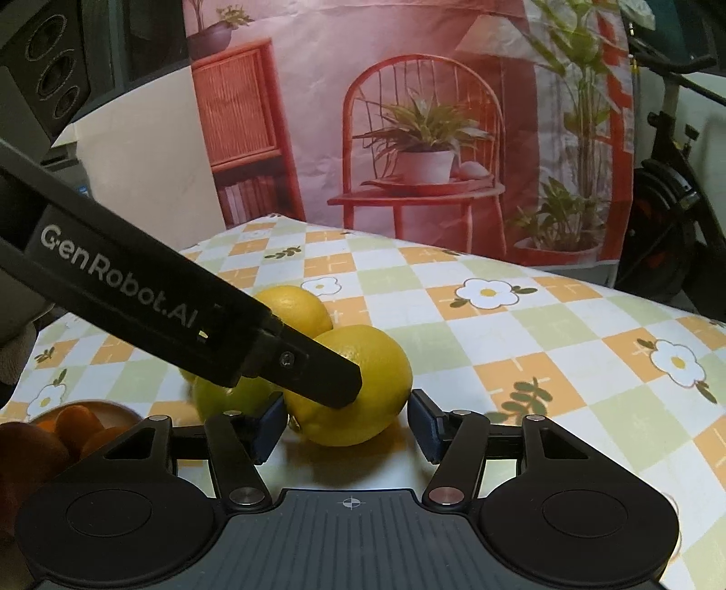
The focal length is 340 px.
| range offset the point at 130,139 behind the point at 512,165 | 15.9 cm |
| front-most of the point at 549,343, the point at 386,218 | the point at 549,343 |
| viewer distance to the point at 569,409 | 15.8 cm |
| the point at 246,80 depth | 61.7 cm |
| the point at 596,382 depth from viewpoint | 16.8 cm |
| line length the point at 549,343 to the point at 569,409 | 6.3 cm |
